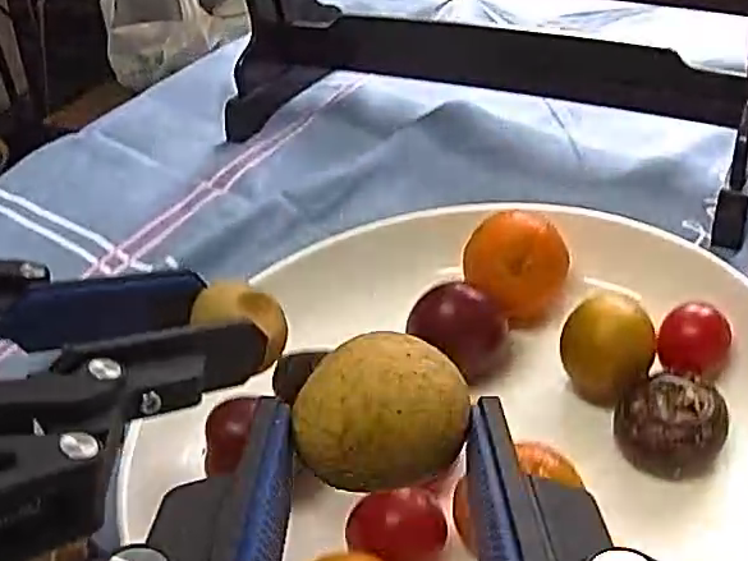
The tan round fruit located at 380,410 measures 1.1 inches across.
